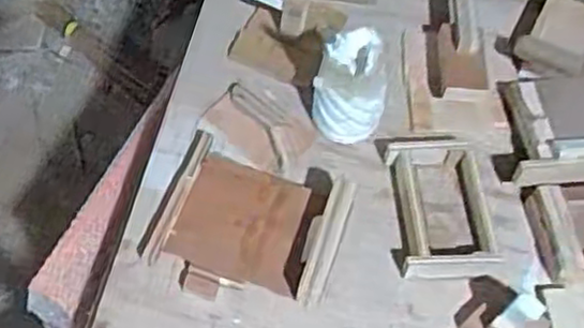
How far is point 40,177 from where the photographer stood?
5.041ft

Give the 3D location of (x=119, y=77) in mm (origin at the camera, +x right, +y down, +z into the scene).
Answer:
(-385, -192, 1675)

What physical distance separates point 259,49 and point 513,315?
34.8 centimetres

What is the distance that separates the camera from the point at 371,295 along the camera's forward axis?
25.89 inches

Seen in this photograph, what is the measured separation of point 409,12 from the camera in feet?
2.712

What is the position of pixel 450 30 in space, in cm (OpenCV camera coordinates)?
(15.1, -12.9, 75.6)

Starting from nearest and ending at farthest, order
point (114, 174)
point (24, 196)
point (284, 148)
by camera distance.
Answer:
1. point (284, 148)
2. point (114, 174)
3. point (24, 196)

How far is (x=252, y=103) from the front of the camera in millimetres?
735

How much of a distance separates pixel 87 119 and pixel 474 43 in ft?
3.442

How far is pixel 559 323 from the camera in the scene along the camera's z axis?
652 mm

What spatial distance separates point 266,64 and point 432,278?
26.4cm

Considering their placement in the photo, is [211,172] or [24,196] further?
[24,196]

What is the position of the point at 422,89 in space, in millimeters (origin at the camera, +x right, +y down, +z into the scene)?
(123, -72, 749)

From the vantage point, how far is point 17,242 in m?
1.460

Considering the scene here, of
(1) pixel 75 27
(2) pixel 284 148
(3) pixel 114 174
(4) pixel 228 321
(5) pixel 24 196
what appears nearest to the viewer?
(4) pixel 228 321

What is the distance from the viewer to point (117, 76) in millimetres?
1674

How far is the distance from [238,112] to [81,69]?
1035mm

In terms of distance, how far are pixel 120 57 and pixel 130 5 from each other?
0.137m

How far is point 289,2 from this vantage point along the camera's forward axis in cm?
74.6

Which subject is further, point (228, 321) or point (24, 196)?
point (24, 196)

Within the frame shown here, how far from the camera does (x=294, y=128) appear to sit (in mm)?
724

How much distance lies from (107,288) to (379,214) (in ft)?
0.817

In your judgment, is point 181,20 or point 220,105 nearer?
point 220,105
